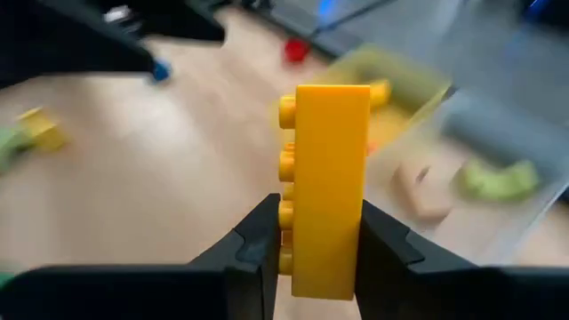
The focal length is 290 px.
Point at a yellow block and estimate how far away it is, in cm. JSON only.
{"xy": [332, 106], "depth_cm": 7.3}
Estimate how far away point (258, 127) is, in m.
0.394
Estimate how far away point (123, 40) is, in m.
0.121
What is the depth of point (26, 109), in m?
0.442
